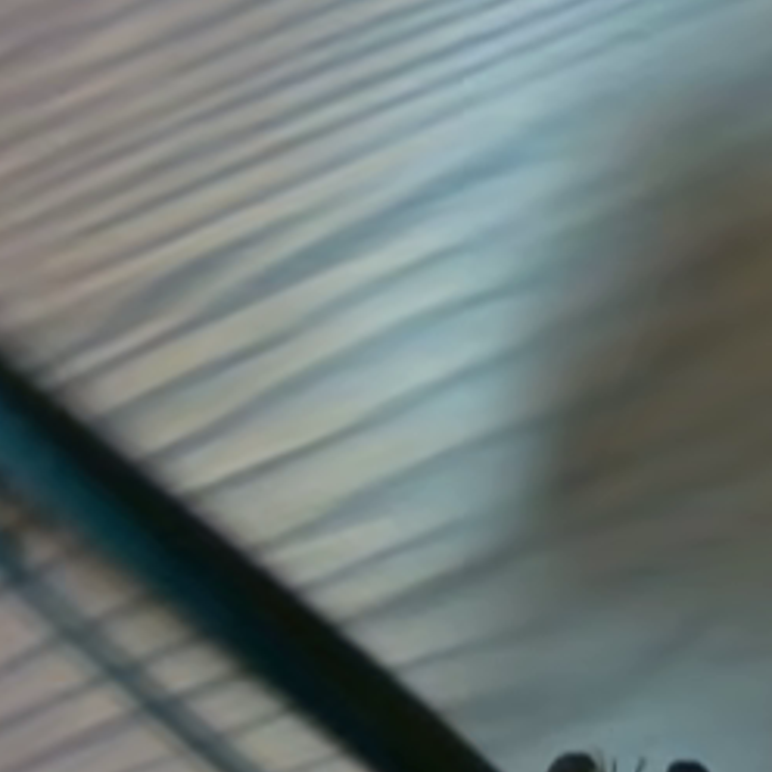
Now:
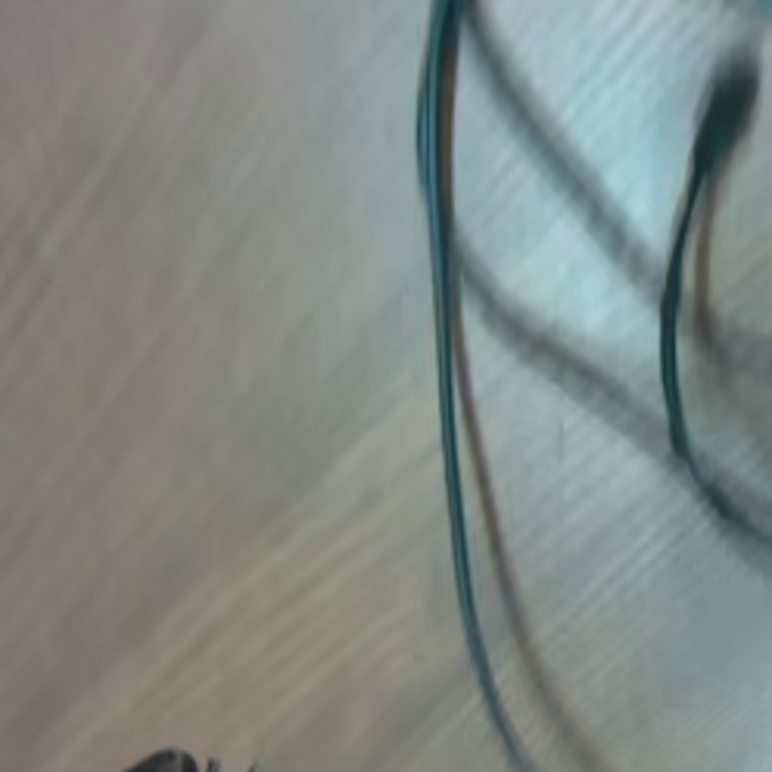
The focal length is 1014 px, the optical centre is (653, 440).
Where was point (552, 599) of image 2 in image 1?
out of view
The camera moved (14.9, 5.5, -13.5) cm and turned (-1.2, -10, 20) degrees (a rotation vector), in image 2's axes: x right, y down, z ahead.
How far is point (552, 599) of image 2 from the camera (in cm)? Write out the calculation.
In image 1: out of view, so can't triangulate
Depth: about 31.8 cm
